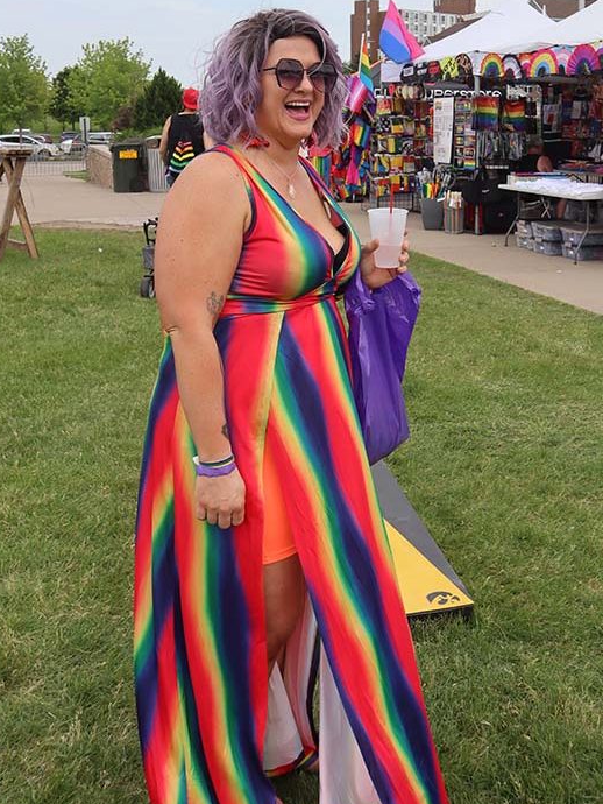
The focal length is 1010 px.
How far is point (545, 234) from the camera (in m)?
11.992
